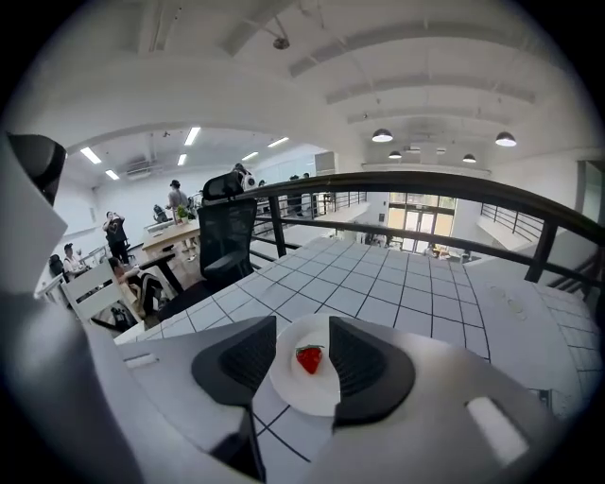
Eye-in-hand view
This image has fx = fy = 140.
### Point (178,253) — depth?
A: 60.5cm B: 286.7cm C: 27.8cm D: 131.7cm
B

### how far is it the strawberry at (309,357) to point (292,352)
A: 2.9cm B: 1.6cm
A

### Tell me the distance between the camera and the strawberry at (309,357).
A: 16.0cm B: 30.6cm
A

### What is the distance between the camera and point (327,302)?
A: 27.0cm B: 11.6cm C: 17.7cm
A

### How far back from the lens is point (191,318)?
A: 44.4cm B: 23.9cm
B

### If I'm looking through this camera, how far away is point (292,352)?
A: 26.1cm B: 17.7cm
B

